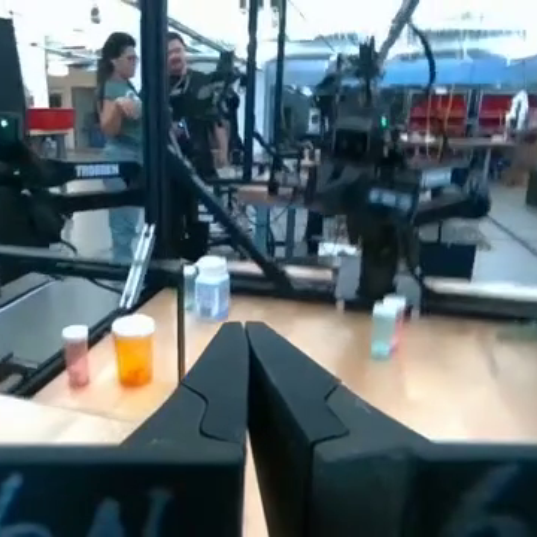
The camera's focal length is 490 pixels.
The small pink bottle seen at (73, 333) would vanish from the frame earliest under a pan in which direction, left or right?
right
To keep clear of the white cap seen at (133, 325), should the operator jog the gripper to the left or right, as seen in the camera image?
right
